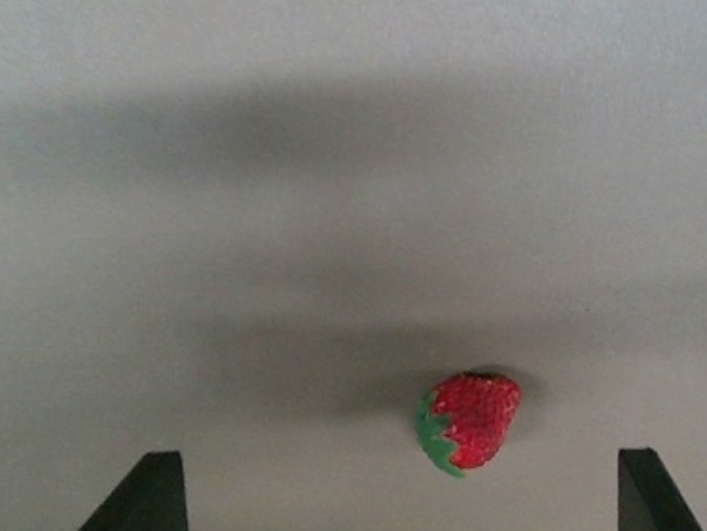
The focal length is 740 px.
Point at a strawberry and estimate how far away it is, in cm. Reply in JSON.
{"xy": [469, 412], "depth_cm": 24.0}
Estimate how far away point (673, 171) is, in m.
0.24
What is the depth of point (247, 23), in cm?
23.1
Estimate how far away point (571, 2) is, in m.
0.23
